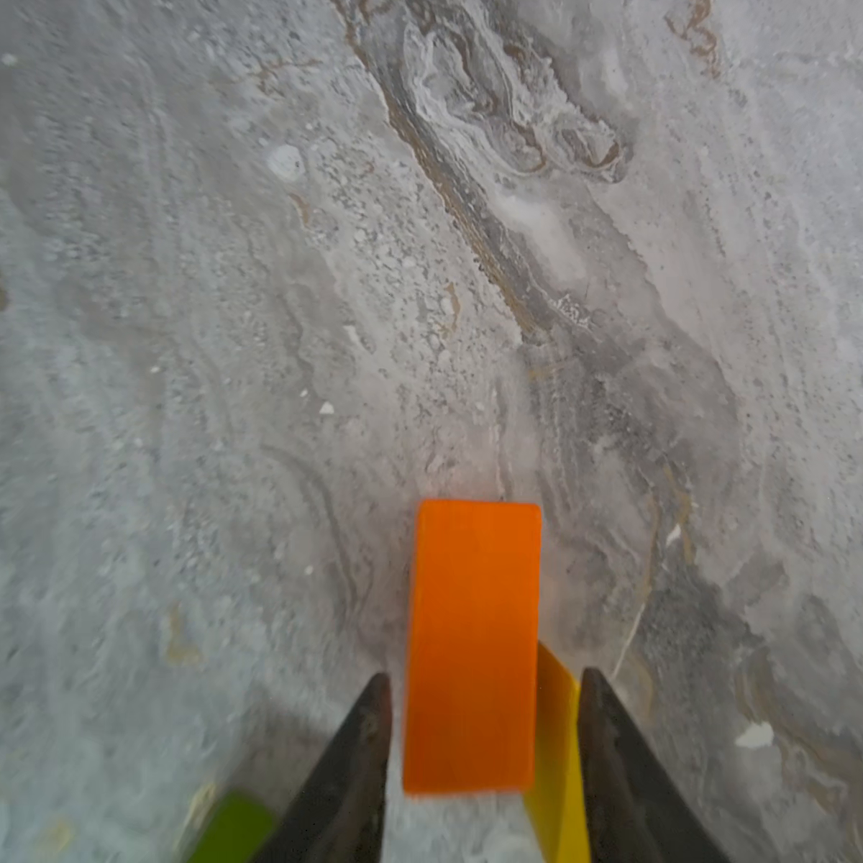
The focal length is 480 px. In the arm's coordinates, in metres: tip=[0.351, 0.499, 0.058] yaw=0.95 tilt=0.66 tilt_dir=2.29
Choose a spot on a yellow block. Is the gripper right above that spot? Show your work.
Yellow block: at (556, 731)
Where the gripper would land: (484, 682)
Gap right in the picture ≈ 0.016 m
Gap up in the picture ≈ -0.011 m
Picture right, in the arm's axes = (cos(yaw), sin(yaw)) = (cos(0.95), sin(0.95)) = (0.582, 0.813)
Picture up, in the arm's axes = (-sin(yaw), cos(yaw)) = (-0.813, 0.582)
Move = gap right × picture right + gap up × picture up = 0.016 × (0.582, 0.813) + (-0.011) × (-0.813, 0.582) = (0.018, 0.007) m
Target = tip + move = (0.351, 0.499) + (0.018, 0.007) = (0.369, 0.506) m
Length of the move = √(0.018² + 0.007²) = 0.019 m
Lined up (within 0.02 m)? 0.019 < 0.02, so yes
